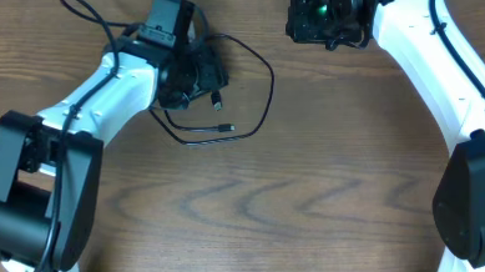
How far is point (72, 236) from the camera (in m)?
0.493
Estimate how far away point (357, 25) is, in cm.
68.8
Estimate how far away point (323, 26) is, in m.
0.735
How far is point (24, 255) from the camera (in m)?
0.495
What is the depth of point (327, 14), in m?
0.714
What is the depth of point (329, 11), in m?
0.715
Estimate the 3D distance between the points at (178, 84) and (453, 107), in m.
0.384
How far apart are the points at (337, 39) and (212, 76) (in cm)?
18.1
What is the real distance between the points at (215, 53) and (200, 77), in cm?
5.0
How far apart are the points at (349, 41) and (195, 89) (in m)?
0.226
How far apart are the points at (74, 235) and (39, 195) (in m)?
0.049
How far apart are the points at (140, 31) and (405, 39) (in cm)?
32.9
